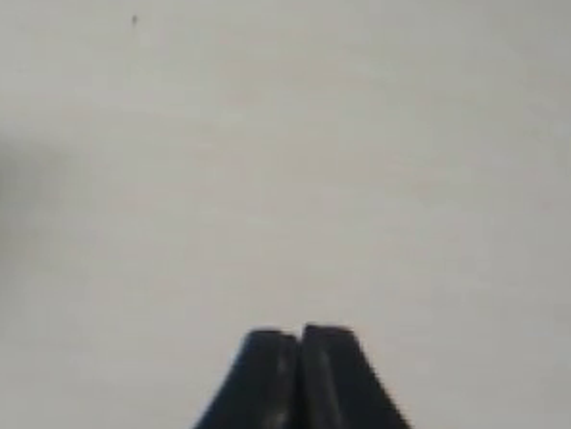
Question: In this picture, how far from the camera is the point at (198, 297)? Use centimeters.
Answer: Roughly 36.5 centimeters.

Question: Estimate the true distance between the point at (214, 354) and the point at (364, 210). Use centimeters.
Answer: Straight line: 10.8 centimeters.

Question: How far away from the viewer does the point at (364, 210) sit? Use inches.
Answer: About 16.5 inches.

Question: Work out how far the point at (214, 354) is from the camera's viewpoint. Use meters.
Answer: 0.346 meters from the camera.

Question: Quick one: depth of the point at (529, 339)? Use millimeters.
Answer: I'd estimate 376 millimeters.

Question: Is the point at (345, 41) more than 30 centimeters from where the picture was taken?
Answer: Yes

